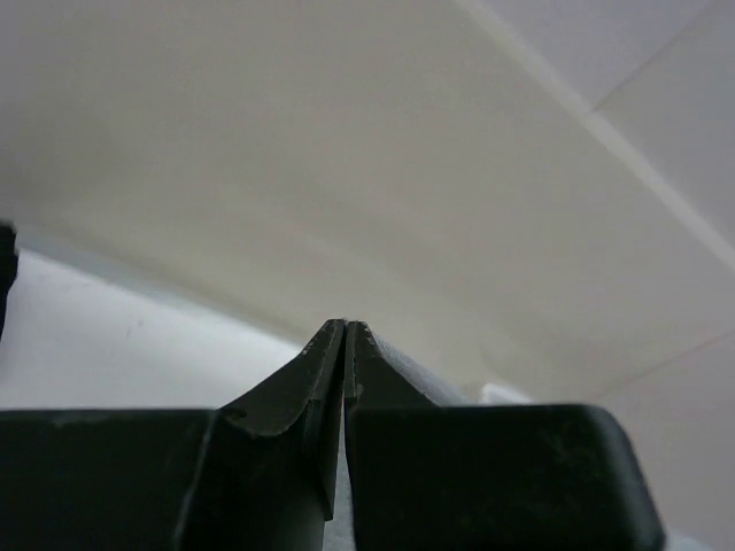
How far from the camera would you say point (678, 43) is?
~412 mm
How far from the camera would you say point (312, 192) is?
~536 mm
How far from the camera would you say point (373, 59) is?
~422 mm
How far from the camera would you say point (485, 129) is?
~471 mm
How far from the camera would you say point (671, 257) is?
~603 mm
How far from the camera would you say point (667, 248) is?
~592 mm
